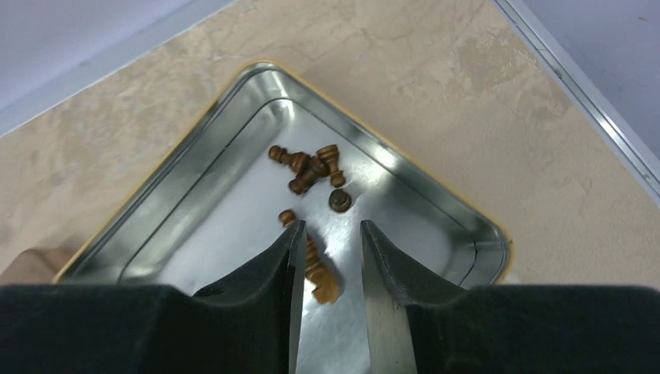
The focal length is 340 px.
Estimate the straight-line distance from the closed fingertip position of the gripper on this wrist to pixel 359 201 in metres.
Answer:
0.081

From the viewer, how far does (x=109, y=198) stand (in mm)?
242

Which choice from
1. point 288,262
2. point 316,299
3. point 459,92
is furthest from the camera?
point 459,92

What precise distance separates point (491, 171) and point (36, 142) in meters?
0.335

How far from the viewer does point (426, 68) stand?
247 millimetres

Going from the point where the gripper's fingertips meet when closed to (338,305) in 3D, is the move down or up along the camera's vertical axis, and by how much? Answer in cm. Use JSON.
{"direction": "down", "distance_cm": 5.7}

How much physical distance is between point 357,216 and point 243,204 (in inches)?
3.09

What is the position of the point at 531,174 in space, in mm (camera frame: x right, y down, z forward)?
(133, -12, 230)

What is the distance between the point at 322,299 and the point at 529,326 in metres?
0.186

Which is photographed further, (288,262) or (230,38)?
(230,38)

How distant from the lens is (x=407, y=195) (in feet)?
0.744

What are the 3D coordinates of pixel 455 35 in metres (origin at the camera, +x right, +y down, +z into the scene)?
(0.089, -0.117, 0.251)

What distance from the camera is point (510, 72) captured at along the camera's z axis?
0.244 meters

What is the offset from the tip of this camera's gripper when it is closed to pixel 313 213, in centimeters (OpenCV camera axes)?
(-1.4, -0.1, 7.9)

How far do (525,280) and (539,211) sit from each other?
47mm

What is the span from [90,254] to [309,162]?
0.136 metres

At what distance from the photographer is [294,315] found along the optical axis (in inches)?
4.06

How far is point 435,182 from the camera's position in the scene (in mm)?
181

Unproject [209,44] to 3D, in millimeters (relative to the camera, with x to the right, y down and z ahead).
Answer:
(-98, -114, 260)

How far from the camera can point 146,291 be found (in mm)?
34

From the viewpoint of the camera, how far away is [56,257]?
218 mm

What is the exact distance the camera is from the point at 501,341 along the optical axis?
0.031 m

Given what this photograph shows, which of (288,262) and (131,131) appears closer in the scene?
(288,262)

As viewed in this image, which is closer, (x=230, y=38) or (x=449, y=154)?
(x=449, y=154)

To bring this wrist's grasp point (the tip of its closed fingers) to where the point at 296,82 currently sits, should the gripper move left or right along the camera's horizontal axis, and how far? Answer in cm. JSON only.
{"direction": "left", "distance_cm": 2.1}

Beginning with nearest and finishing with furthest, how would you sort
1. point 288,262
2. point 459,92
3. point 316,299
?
point 288,262, point 316,299, point 459,92

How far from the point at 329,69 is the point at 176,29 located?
12.9 cm
